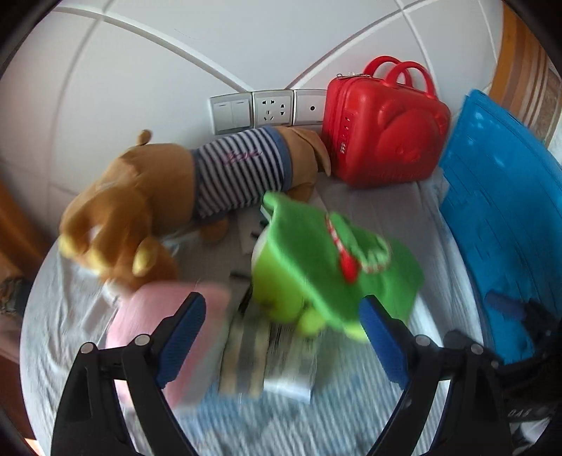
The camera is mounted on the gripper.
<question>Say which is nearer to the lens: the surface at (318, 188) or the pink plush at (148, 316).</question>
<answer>the pink plush at (148, 316)</answer>
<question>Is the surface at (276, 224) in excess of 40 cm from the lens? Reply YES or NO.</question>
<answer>NO</answer>
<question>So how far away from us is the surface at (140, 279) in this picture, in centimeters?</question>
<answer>approximately 20.7 cm</answer>
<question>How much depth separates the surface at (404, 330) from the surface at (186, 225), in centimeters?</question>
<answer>approximately 24.4 cm</answer>
